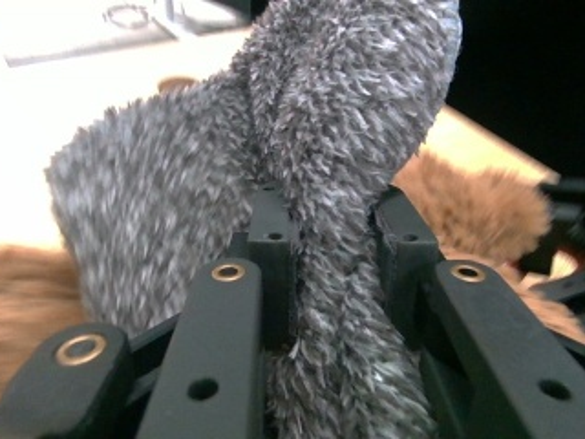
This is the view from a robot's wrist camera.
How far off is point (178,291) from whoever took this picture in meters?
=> 0.104 m.
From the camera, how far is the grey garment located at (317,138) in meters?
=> 0.094 m.
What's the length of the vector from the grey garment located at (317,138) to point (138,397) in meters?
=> 0.064 m.
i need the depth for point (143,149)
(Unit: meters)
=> 0.126 m.
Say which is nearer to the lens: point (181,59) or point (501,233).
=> Point (501,233).
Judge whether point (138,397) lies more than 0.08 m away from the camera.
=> No.
